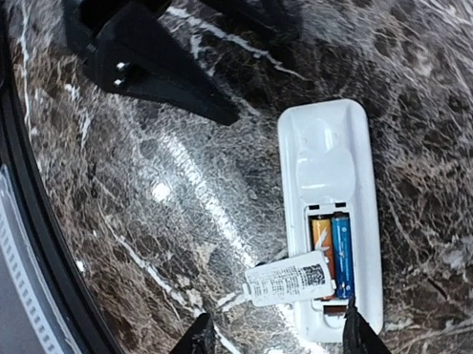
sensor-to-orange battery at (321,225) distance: 6.4 inches
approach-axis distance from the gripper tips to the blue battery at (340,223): 2.7 inches
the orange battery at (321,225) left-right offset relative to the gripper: Right: 0.8 inches
